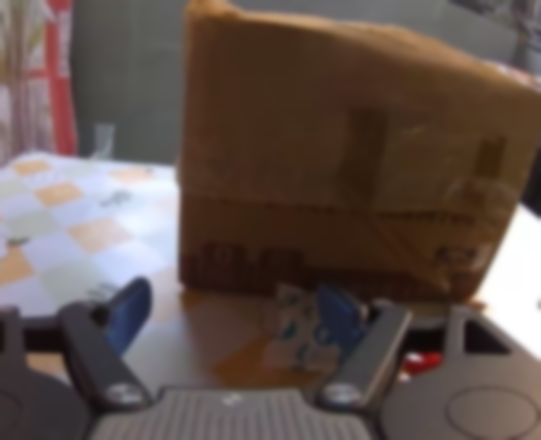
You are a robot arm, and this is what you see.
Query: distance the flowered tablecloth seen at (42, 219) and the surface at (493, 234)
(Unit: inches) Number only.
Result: 17.6
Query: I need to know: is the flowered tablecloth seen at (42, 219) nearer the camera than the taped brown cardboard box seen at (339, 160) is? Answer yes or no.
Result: no
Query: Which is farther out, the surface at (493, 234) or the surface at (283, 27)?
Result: surface at (493, 234)
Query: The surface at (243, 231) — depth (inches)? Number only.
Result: 10.6
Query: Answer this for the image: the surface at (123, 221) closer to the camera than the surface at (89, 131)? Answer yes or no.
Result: yes
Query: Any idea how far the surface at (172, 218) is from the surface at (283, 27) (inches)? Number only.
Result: 10.0
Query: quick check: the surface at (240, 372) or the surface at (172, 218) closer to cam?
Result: surface at (240, 372)
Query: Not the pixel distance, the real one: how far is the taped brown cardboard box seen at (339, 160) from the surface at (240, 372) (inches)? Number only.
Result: 6.2
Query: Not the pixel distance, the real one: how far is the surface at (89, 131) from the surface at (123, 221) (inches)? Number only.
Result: 32.2
